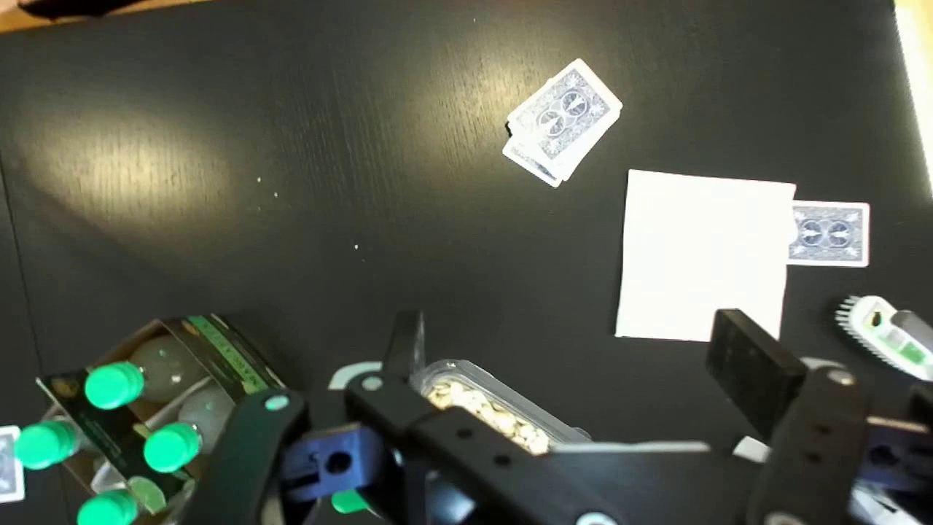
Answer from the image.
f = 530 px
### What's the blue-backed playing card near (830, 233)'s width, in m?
0.077

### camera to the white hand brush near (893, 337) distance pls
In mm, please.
501

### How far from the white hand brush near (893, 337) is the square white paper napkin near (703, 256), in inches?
7.4

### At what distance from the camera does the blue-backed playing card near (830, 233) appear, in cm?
52.6

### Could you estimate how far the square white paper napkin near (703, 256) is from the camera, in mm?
517

